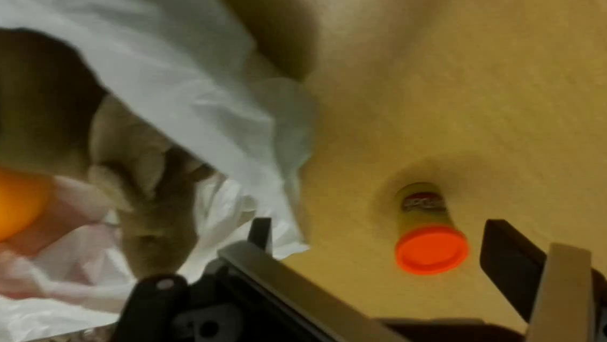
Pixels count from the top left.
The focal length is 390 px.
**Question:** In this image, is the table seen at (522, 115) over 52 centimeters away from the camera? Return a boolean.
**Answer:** false

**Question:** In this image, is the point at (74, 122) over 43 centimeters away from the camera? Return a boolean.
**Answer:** false

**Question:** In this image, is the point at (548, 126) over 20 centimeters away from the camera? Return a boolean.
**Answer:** true

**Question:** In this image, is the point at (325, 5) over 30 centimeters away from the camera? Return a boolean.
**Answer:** false

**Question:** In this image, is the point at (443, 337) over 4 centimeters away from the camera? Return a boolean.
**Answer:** true

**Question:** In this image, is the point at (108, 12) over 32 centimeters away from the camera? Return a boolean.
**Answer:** false

